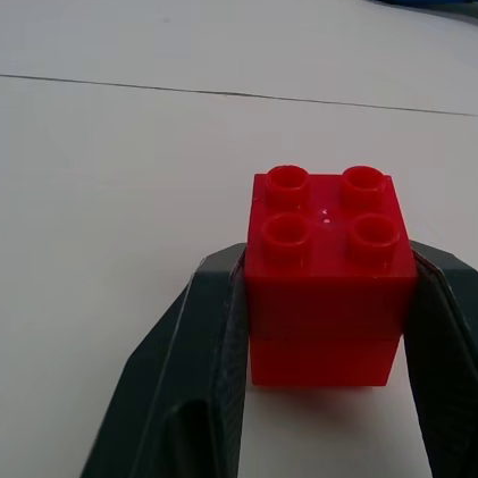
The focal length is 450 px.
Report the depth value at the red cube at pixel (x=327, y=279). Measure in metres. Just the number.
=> 0.08
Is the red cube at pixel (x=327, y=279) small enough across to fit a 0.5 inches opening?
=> No.
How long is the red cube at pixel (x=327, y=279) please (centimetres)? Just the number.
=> 5
